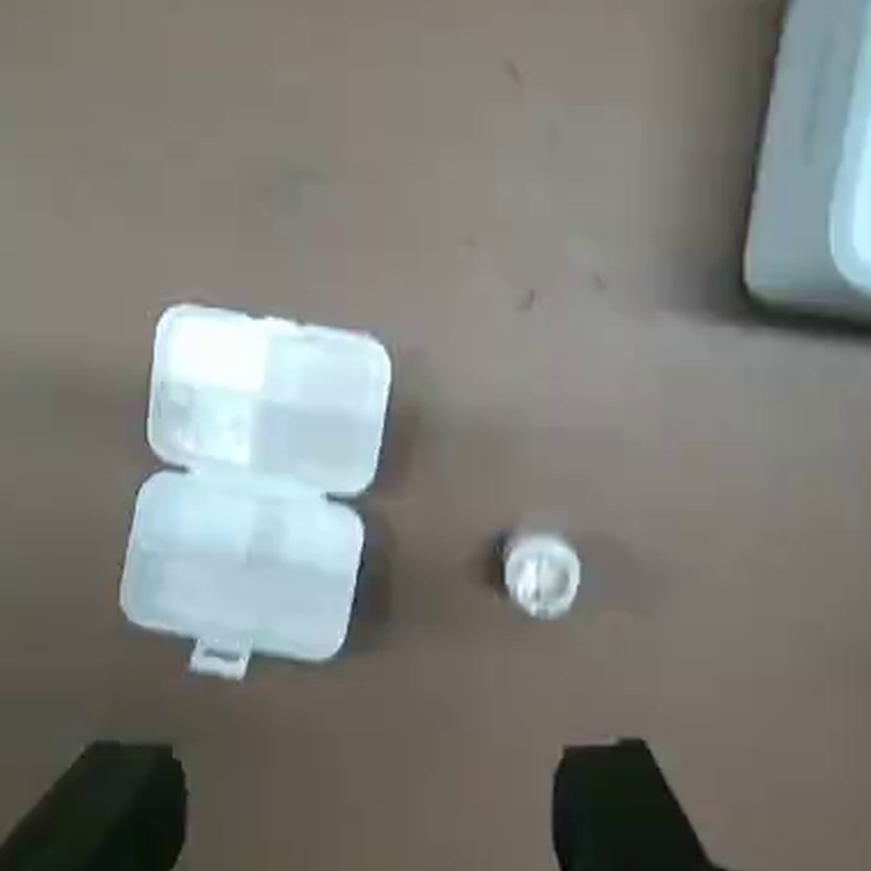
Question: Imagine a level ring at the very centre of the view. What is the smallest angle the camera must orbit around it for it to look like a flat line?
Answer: About 85°

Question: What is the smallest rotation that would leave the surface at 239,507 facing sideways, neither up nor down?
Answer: About 89°

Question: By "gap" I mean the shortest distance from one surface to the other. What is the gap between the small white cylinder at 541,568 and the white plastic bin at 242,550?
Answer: About 66 millimetres

